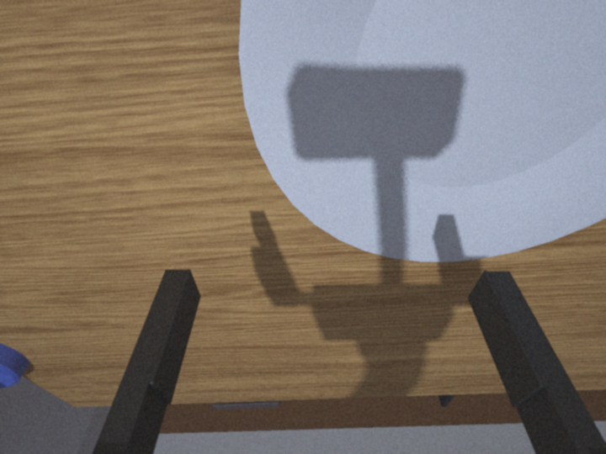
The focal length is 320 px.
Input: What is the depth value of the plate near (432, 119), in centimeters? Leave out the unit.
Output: 16.1
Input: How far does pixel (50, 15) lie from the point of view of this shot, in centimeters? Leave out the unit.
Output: 13.3
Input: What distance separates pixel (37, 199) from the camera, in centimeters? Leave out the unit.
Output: 20.0
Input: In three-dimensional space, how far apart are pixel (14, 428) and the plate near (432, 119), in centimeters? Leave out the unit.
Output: 290.7
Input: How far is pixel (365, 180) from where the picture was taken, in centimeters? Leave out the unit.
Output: 18.1
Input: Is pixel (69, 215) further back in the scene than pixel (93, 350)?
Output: No
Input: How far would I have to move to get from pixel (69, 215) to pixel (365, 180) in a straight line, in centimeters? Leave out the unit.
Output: 18.9
